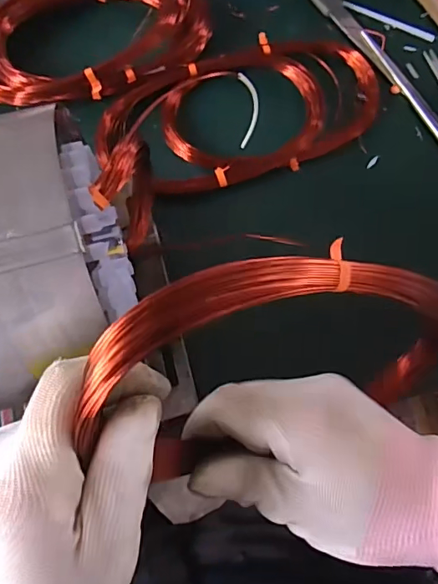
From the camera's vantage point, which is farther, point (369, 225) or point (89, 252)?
point (369, 225)

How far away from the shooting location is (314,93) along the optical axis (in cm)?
43.3

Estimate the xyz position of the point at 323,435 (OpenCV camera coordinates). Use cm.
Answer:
(4.6, 6.2, 20.7)

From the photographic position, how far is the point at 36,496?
17.2cm

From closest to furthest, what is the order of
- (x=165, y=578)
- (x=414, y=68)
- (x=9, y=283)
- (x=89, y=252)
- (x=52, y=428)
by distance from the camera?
(x=52, y=428), (x=9, y=283), (x=89, y=252), (x=165, y=578), (x=414, y=68)

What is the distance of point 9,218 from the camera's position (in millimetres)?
211

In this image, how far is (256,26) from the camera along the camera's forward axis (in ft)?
1.618

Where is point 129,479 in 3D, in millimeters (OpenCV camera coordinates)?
(-33, 71, 189)

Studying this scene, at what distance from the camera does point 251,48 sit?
48.3 cm

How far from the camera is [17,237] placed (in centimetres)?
21.0

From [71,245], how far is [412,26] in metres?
0.458

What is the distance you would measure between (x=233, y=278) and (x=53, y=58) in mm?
452

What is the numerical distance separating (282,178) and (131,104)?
0.509 feet

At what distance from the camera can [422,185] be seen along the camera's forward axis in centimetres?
43.1

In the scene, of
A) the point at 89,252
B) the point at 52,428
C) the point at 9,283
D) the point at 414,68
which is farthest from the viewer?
the point at 414,68

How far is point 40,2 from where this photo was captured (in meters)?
0.487

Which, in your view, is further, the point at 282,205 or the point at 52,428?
the point at 282,205

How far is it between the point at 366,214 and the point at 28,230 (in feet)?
1.053

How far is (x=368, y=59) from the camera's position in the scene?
0.460m

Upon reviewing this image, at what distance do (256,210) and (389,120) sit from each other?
0.159 metres

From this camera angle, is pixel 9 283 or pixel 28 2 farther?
pixel 28 2

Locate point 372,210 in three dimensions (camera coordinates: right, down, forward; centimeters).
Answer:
(14.4, -7.7, 44.0)

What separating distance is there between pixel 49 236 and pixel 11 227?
0.052 feet
